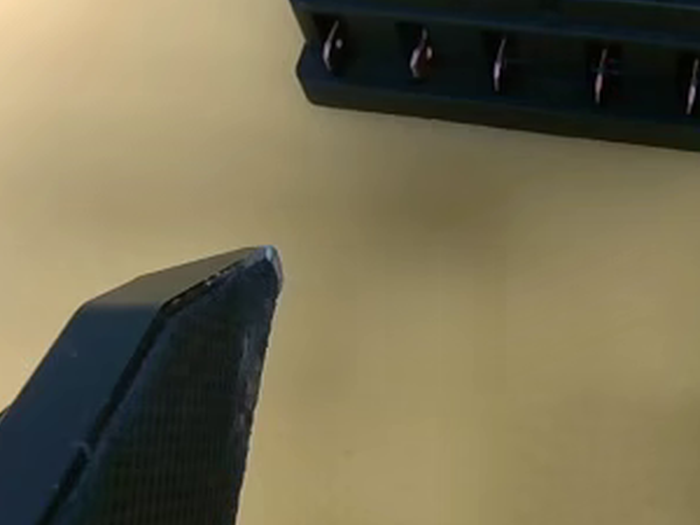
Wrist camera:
Which is further into the scene, the spot at <243, 267> or the spot at <582, 320>?
The spot at <582, 320> sits farther back.
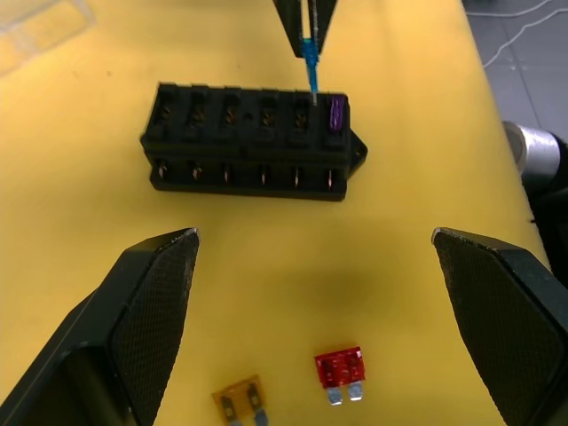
Which is further into the scene, the spot at <176, 131> or the spot at <496, 373>?
The spot at <176, 131> sits farther back.
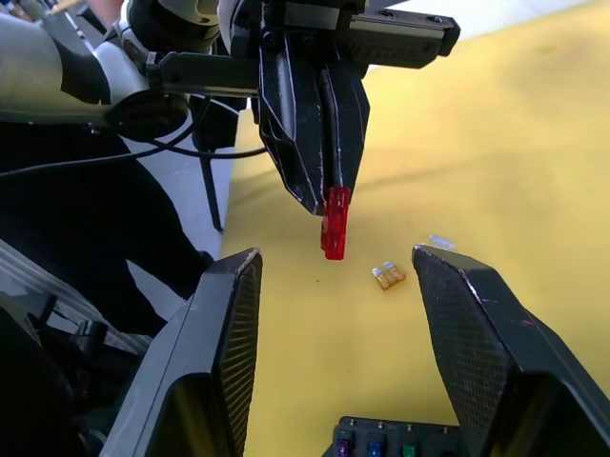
Which is further into the scene, the spot at <396, 58> or the spot at <215, 277>?
The spot at <396, 58> sits farther back.
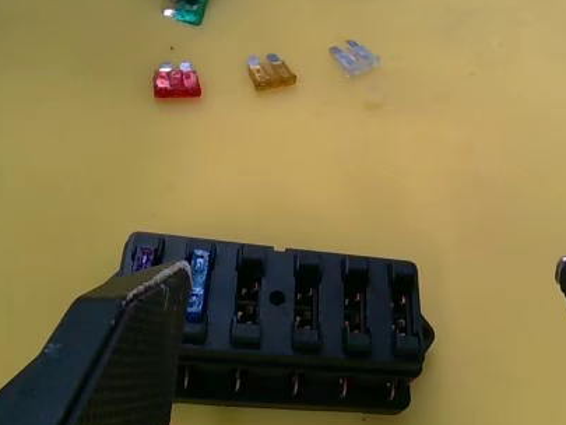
Which is further into the scene, the spot at <322, 385> or the spot at <147, 207>?
The spot at <147, 207> sits farther back.
